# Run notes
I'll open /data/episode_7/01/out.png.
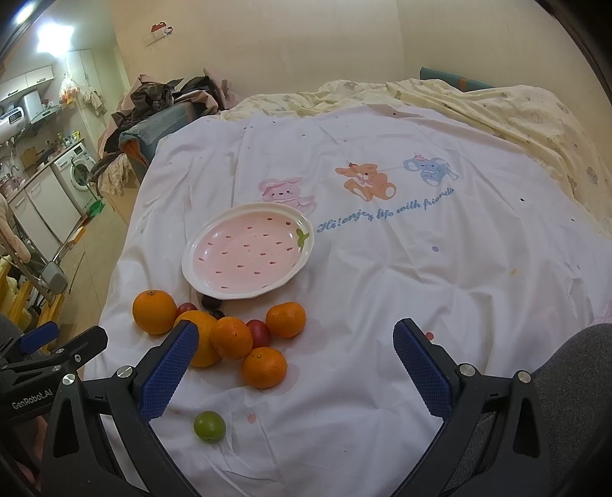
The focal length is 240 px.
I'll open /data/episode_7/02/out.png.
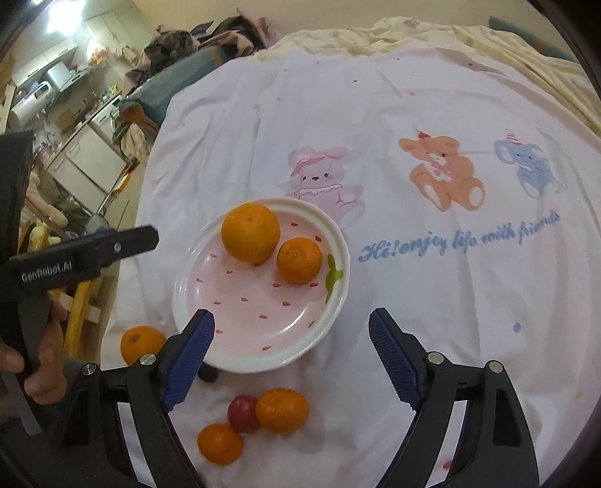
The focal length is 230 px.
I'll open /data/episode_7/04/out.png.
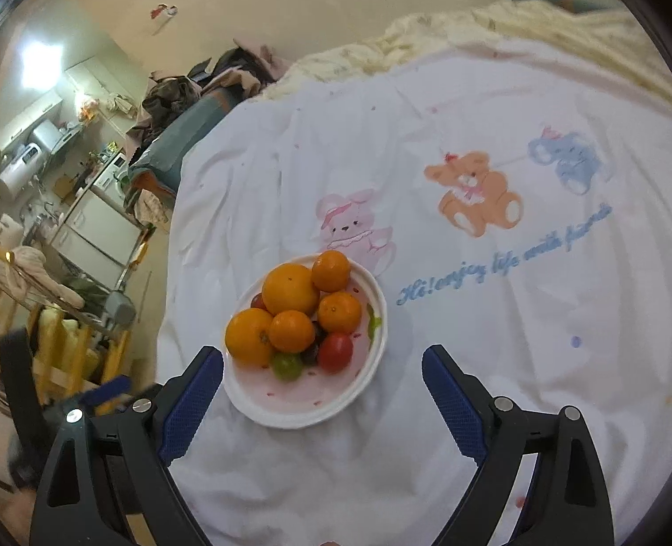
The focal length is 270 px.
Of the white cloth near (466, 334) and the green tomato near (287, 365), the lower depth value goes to the white cloth.
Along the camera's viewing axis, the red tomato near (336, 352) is 0.24 m out.
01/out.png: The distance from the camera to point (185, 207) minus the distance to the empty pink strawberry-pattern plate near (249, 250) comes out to 0.09 m.
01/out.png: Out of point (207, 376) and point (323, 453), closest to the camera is point (323, 453).
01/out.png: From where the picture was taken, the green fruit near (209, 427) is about 0.16 m away.
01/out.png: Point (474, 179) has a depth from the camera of 0.37 m.
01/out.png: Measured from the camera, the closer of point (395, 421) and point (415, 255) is point (395, 421).
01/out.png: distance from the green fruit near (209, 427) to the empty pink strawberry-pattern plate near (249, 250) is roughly 0.26 m
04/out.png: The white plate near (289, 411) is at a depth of 0.23 m.
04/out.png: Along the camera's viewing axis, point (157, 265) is 1.74 m out.
